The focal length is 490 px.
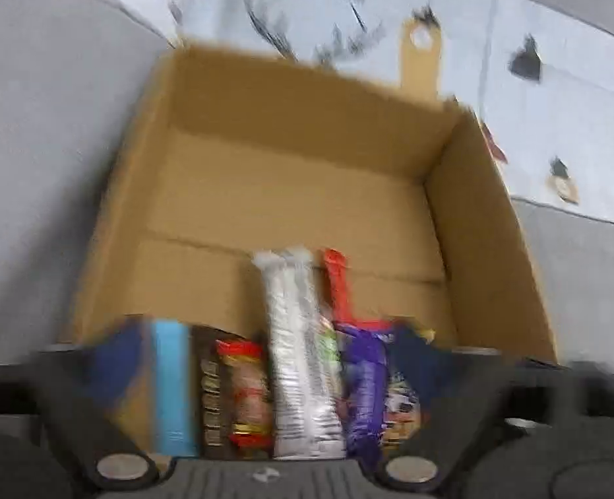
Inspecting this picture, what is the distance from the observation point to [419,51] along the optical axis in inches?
24.22

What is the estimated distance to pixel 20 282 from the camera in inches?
9.29

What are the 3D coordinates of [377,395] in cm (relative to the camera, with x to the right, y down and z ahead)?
(4.5, 9.3, 30.2)

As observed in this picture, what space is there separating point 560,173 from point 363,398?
0.508m

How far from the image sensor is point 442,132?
458mm

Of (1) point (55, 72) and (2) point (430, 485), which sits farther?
(1) point (55, 72)

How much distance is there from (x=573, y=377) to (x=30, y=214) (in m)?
0.267

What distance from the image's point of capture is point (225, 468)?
0.063 metres

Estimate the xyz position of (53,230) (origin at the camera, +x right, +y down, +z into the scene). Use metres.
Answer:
(-0.148, -0.009, 0.261)

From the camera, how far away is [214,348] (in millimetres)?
330

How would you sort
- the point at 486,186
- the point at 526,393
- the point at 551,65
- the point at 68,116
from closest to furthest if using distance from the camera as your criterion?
the point at 526,393 → the point at 68,116 → the point at 486,186 → the point at 551,65

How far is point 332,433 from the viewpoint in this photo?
0.281 metres

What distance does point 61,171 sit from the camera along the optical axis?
270 mm

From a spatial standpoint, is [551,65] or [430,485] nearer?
[430,485]

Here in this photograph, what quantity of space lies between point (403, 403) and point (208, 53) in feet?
1.047

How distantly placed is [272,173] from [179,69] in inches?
5.17

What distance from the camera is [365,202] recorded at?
1.555 ft

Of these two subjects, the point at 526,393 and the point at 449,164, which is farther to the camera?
the point at 449,164

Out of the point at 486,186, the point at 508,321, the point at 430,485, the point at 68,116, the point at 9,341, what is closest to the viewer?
the point at 430,485

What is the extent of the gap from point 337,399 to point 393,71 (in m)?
0.462

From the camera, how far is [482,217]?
398 millimetres

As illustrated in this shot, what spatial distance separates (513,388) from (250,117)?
0.402 m

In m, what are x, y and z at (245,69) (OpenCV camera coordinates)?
(-0.053, -0.157, 0.409)
